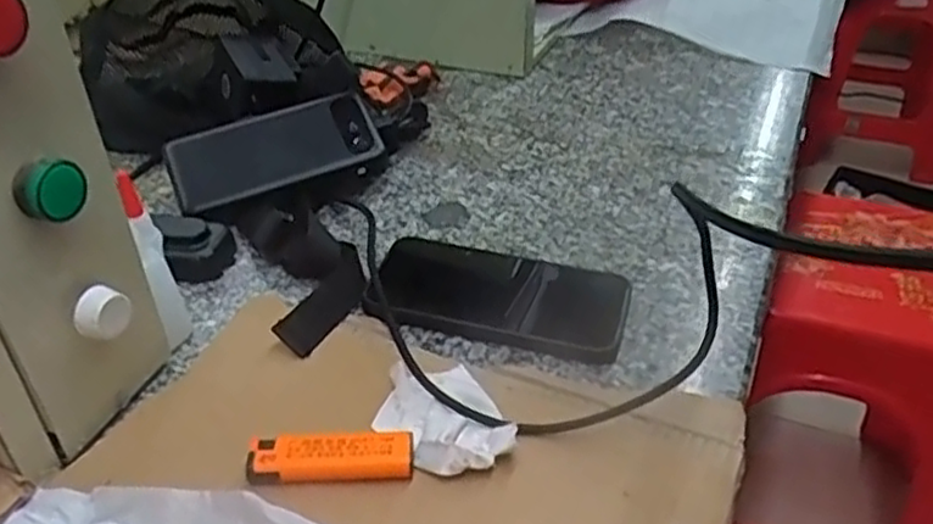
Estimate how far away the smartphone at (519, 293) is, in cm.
52.3
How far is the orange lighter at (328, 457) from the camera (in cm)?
39.5
